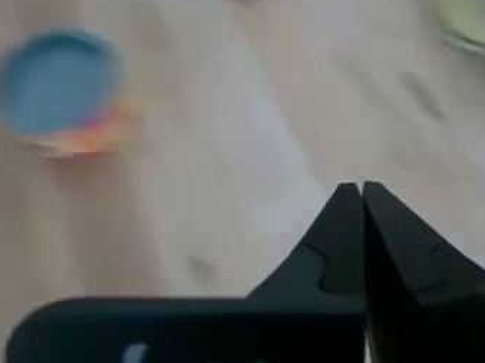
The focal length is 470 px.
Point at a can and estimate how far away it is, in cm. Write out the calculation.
Location: (62, 106)
Endpoints: (37, 36), (82, 154)
Size in pixels = √((82 - 37)² + (154 - 36)²) = 126 px
True size ≈ 7.0 cm
Distance from the camera = focal length × true size / size in pixels = 470 × 7.0 / 126 = 26.1 cm
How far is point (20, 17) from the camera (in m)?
0.301
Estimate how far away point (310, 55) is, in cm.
29.8
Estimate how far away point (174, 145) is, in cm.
26.4
